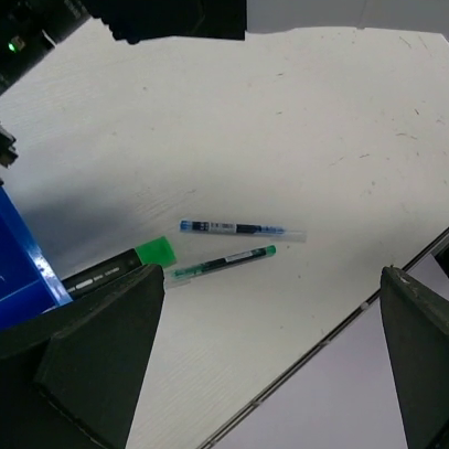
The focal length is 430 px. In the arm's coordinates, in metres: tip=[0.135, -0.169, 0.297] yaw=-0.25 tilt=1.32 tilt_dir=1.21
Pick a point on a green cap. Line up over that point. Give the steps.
Green cap: at (157, 252)
Where the gripper would land: (156, 362)
Gap right in the picture ≈ -0.013 m
Gap up in the picture ≈ 0.100 m
Picture right, in the arm's axes = (cos(yaw), sin(yaw)) = (cos(-0.25), sin(-0.25)) = (0.969, -0.247)
Picture up, in the arm's axes = (-sin(yaw), cos(yaw)) = (0.247, 0.969)
Move = gap right · picture right + gap up · picture up = -0.013 · (0.969, -0.247) + 0.100 · (0.247, 0.969) = (0.012, 0.100) m
New position = tip + move = (0.135, -0.169) + (0.012, 0.100) = (0.147, -0.069) m
Length of the move = √(0.012² + 0.100²) = 0.101 m
Already lined up (within 0.02 m)? 0.101 ≥ 0.02, so no
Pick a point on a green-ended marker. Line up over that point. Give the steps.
Green-ended marker: at (174, 276)
Where the gripper would land: (156, 362)
Gap right in the picture ≈ 0.007 m
Gap up in the picture ≈ 0.080 m
Picture right, in the arm's axes = (cos(yaw), sin(yaw)) = (cos(-0.25), sin(-0.25)) = (0.969, -0.247)
Picture up, in the arm's axes = (-sin(yaw), cos(yaw)) = (0.247, 0.969)
Move = gap right · picture right + gap up · picture up = 0.007 · (0.969, -0.247) + 0.080 · (0.247, 0.969) = (0.027, 0.076) m
New position = tip + move = (0.135, -0.169) + (0.027, 0.076) = (0.162, -0.093) m
Length of the move = √(0.027² + 0.076²) = 0.081 m
Already lined up (within 0.02 m)? 0.081 ≥ 0.02, so no
